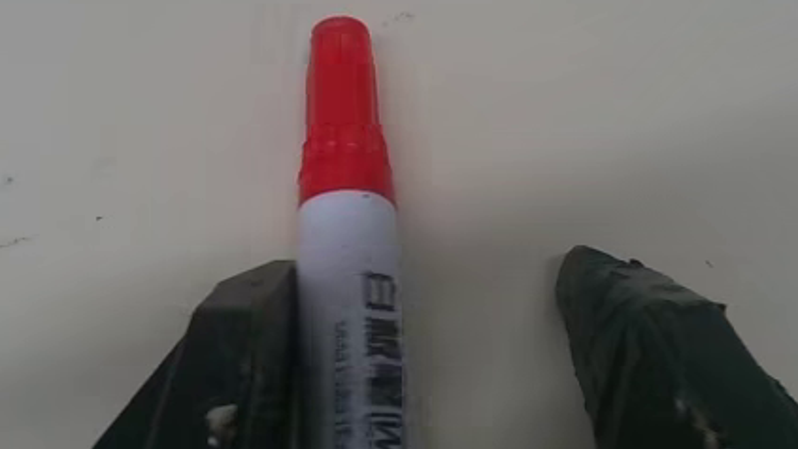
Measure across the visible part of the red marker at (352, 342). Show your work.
True span ≈ 1.3 cm
Edges: (301, 345), (403, 341)
Span in pixels = √((403 - 301)² + (345 - 341)²) = 102 px
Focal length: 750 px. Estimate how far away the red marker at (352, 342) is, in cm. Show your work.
Distance from the camera = focal length · true span / span in pixels = 750 · 1.3 / 102 = 9.6 cm
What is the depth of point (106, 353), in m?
0.10
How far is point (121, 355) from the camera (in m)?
0.10
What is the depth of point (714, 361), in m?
0.07
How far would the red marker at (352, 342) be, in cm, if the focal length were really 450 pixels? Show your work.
Distance from the camera = focal length · true span / span in pixels = 450 · 1.3 / 102 = 5.7 cm
